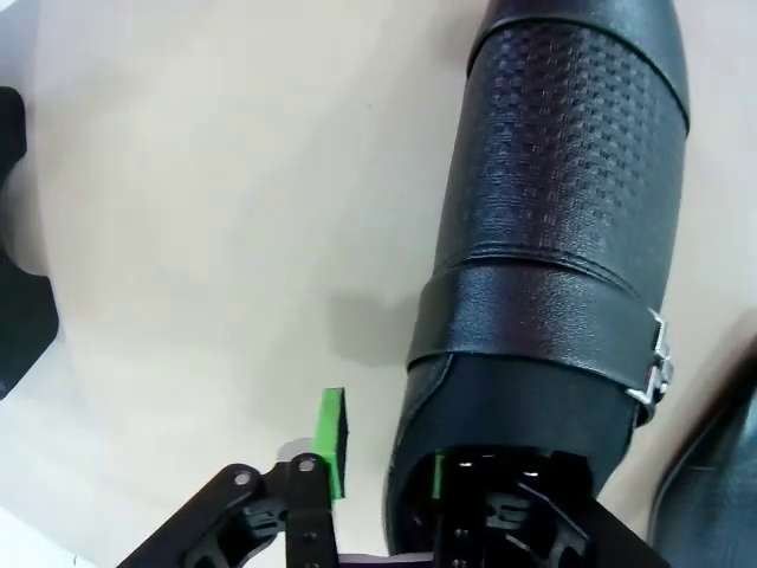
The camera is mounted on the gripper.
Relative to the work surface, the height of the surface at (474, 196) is 6.1 centimeters.
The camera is 17.2 centimeters above the work surface.
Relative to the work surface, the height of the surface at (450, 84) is 0.0 centimeters.
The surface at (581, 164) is 6.5 centimeters above the work surface.
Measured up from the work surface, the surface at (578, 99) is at 5.7 centimeters.
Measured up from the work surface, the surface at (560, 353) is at 8.9 centimeters.
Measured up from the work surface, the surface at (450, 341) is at 8.2 centimeters.
